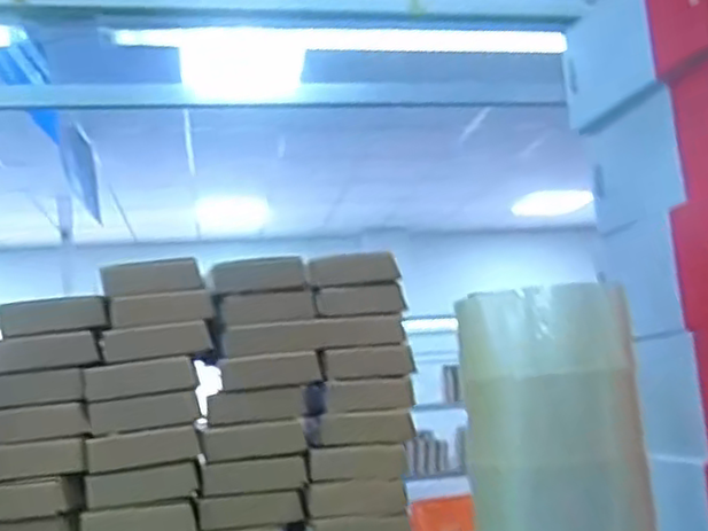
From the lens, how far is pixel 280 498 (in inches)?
23.24

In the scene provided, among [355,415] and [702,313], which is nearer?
[702,313]

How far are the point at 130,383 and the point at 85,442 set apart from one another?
0.053 metres

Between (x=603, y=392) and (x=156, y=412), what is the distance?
1.075ft

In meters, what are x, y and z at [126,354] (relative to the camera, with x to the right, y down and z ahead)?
(-0.175, 0.069, 0.588)

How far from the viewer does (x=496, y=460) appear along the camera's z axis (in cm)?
44.6

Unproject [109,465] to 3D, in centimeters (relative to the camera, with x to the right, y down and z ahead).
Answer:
(-18.1, 14.8, 56.3)

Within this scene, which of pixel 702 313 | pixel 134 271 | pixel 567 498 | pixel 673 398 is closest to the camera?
pixel 567 498

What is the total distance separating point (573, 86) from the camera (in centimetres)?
66.4

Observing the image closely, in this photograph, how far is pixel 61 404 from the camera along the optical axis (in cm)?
56.8

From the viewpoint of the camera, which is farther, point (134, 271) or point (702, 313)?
point (134, 271)

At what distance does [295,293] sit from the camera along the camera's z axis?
65.6cm

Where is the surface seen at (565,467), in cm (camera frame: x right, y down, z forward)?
(12.0, 11.5, 43.4)

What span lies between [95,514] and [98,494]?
14 mm

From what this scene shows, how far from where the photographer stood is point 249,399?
60.6 cm

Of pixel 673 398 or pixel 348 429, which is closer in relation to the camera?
pixel 673 398

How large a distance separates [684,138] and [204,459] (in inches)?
16.68

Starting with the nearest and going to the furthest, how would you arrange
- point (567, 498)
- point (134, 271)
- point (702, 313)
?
point (567, 498) < point (702, 313) < point (134, 271)

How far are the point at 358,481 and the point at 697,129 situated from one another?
0.361 metres

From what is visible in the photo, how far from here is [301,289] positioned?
2.156ft

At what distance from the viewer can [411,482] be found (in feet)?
2.008

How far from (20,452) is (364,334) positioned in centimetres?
28.0

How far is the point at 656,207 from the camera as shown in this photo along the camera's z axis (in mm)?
579
